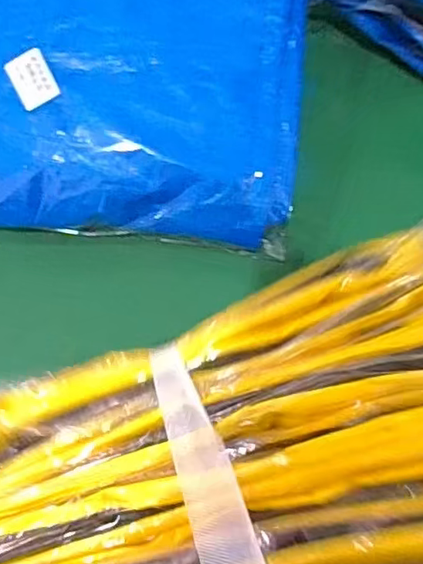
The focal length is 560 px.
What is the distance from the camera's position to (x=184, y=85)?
1.607ft

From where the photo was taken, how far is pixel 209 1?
49.6 cm

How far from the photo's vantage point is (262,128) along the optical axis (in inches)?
19.53

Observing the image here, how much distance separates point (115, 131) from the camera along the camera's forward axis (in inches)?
19.33

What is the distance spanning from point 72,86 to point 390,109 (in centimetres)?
31.4

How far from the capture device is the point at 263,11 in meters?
0.502

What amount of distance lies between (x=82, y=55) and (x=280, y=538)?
407mm

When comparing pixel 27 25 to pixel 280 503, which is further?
pixel 27 25

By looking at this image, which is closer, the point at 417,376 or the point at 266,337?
the point at 417,376

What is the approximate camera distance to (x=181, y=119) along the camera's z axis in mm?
491

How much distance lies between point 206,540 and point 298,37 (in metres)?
0.424

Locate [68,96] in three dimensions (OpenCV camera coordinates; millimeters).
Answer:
(-119, -148, 483)

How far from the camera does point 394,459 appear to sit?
265mm

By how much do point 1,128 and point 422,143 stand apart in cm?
40.9

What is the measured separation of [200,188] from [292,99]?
0.350 ft

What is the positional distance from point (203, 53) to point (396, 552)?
40.7 cm

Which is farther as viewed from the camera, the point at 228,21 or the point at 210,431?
the point at 228,21

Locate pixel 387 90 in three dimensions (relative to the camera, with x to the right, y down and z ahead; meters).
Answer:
(0.170, -0.180, 0.600)

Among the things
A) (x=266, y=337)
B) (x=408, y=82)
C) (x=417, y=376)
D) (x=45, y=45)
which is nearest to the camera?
(x=417, y=376)

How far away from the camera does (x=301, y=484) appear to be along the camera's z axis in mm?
264

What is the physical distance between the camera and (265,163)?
0.498 meters

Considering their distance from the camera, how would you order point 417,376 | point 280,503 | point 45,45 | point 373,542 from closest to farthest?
point 373,542
point 280,503
point 417,376
point 45,45

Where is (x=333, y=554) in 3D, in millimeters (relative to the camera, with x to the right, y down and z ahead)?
(52, 116, 226)
